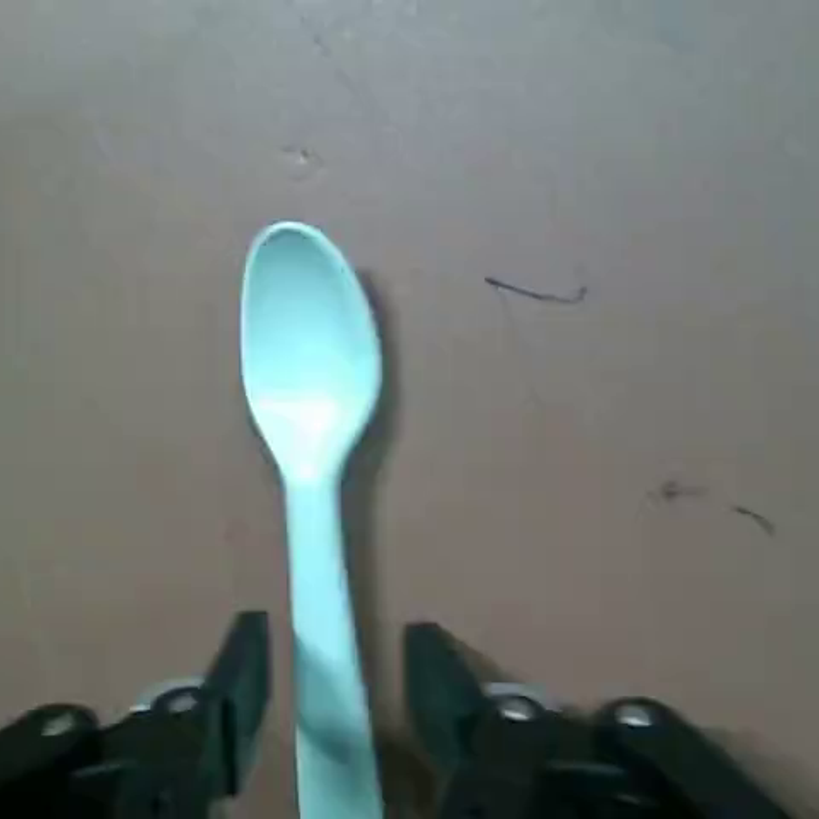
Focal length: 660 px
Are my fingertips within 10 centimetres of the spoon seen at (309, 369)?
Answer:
Yes
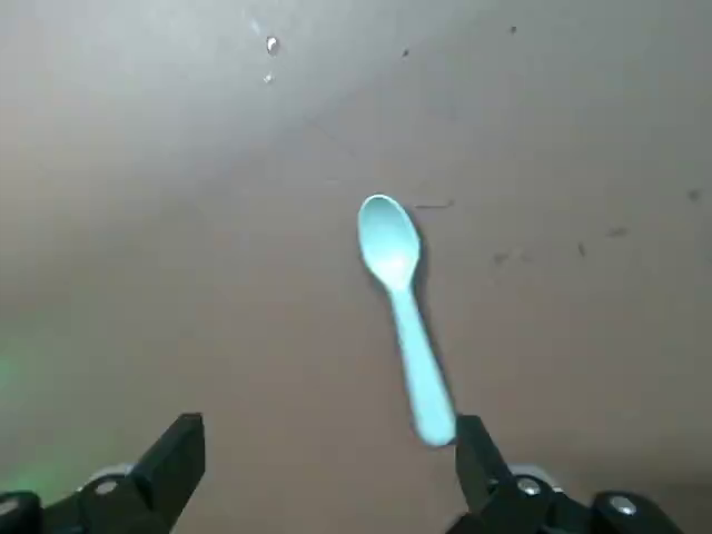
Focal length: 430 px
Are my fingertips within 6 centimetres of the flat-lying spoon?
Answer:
No
